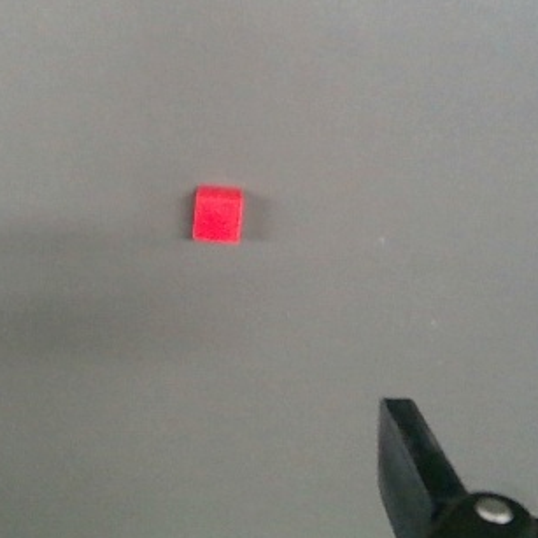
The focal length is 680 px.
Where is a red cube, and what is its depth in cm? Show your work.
Position in the image: (216, 225)
Endpoints: (215, 242), (220, 188)
Apparent size = sqrt((220 - 215)**2 + (242 - 188)**2) = 54 px
Physical size ~ 4.2 cm
Depth = focal length * physical size / apparent size = 680 * 4.2 / 54 = 52.9 cm
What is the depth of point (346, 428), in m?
0.59
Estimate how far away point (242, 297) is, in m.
0.57
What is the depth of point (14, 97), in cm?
53.7
